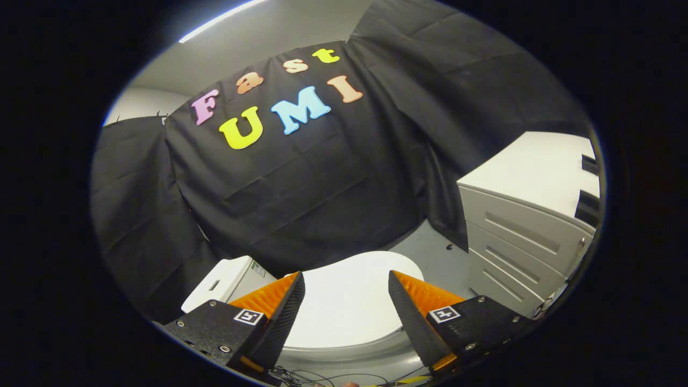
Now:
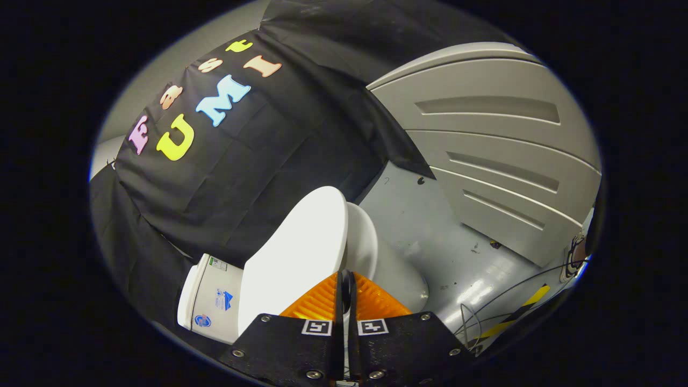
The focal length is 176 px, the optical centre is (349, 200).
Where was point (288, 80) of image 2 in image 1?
[365, 115]
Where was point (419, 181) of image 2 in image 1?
[447, 247]
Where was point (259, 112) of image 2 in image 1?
[331, 138]
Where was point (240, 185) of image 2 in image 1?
[289, 199]
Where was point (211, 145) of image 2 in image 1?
[275, 151]
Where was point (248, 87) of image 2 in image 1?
[328, 108]
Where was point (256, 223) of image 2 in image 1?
[288, 237]
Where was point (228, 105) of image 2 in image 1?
[304, 118]
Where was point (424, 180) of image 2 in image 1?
[452, 247]
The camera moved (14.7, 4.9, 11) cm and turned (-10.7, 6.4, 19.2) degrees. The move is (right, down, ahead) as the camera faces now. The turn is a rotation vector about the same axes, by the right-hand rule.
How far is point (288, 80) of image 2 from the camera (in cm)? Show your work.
Same point in image 1: (365, 115)
Lens distortion: too large to triangulate
Estimated depth ≈ 83.8 cm
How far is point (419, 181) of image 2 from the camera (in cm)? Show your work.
Same point in image 1: (447, 247)
Lens distortion: too large to triangulate
Estimated depth ≈ 85.8 cm
